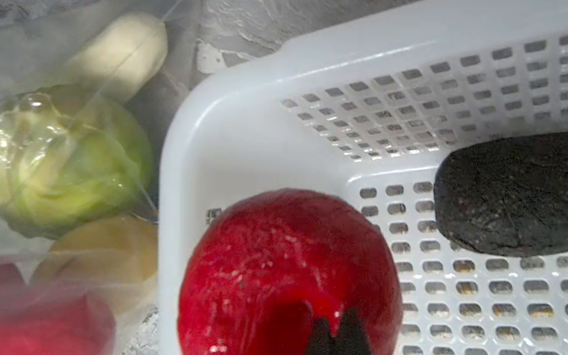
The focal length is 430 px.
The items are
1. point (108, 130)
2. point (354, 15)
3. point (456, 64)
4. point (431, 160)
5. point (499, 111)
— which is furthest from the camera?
point (108, 130)

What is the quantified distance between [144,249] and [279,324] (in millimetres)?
193

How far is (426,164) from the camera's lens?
0.222 metres

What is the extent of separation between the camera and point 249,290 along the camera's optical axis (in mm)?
112

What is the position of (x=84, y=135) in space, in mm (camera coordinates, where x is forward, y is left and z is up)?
(275, 118, 26)

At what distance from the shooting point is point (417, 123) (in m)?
0.184

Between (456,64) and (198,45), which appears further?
(198,45)

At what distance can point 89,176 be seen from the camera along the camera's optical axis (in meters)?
0.275

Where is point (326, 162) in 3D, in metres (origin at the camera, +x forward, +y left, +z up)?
(0.228, -0.023, 0.008)

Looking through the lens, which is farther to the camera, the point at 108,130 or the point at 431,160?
the point at 108,130

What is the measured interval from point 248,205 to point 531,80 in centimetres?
10.8

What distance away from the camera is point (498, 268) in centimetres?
21.2

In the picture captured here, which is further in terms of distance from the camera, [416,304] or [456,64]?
[416,304]

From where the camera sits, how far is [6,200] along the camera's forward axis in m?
0.289

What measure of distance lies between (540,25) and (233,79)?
0.111m

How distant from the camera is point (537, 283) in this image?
202 millimetres

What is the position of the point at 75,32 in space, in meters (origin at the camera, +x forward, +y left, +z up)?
(0.397, 0.186, 0.125)

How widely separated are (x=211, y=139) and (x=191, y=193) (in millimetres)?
22

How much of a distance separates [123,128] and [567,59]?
0.256 meters

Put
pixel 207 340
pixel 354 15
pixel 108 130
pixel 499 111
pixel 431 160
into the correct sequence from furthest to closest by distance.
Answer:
pixel 108 130
pixel 354 15
pixel 431 160
pixel 499 111
pixel 207 340

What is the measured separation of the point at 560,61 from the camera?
0.130 metres

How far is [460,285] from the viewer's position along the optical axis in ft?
0.723
